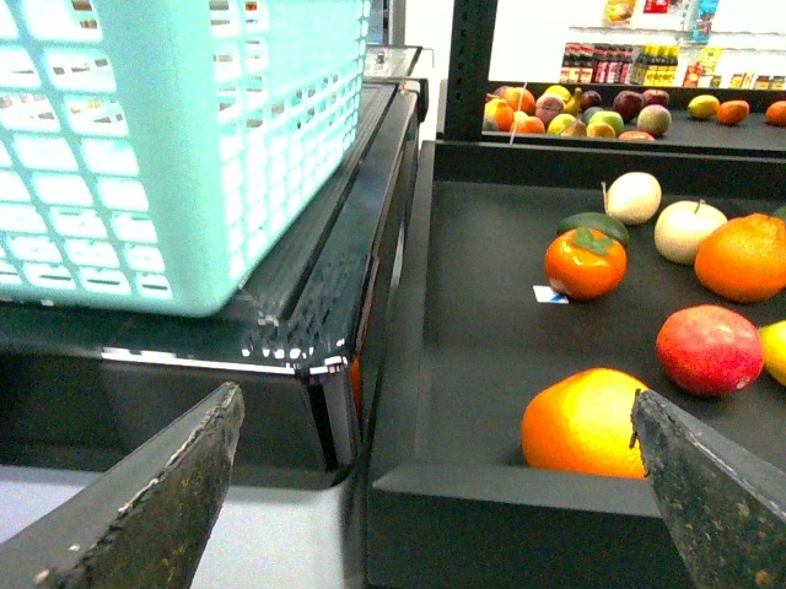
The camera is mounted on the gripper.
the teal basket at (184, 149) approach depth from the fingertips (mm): 80
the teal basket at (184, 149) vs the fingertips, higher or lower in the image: higher
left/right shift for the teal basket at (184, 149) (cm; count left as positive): +7.4
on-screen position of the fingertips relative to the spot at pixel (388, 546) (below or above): above
